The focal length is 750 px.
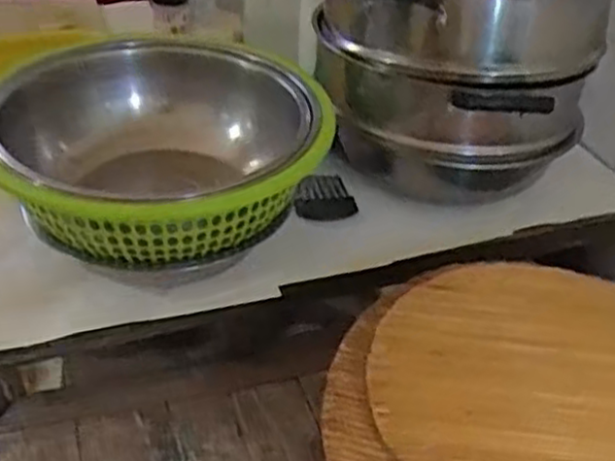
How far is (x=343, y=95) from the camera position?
0.902 metres

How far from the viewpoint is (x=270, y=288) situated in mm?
831

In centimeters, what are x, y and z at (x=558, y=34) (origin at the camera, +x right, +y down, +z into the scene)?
(26.7, -20.9, 78.4)

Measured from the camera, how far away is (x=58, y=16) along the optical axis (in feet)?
3.933

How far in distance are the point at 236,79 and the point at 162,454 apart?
0.429 metres

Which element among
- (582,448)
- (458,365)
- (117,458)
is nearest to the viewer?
(582,448)

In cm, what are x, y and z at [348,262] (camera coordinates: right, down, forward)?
(5.0, 3.9, 90.9)

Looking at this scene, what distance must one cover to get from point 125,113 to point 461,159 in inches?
15.51

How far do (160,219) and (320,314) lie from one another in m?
0.288

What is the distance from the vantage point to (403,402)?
64.6 cm

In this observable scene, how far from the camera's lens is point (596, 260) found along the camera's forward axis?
3.303 feet

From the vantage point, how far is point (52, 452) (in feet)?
2.552

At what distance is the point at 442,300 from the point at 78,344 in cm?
37.3

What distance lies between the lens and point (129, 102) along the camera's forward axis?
858mm

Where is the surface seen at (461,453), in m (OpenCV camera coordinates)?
(0.126, 0.183, 0.608)

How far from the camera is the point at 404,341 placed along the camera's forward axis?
2.327 feet

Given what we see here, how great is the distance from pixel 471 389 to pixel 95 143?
0.482m

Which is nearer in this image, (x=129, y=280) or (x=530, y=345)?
(x=530, y=345)

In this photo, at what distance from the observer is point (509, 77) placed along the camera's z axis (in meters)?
0.789

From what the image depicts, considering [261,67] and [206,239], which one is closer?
[206,239]

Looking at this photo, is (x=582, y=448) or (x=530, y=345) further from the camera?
(x=530, y=345)

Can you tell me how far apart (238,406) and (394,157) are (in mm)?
346

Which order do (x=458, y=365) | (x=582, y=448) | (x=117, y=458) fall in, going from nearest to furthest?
(x=582, y=448)
(x=458, y=365)
(x=117, y=458)
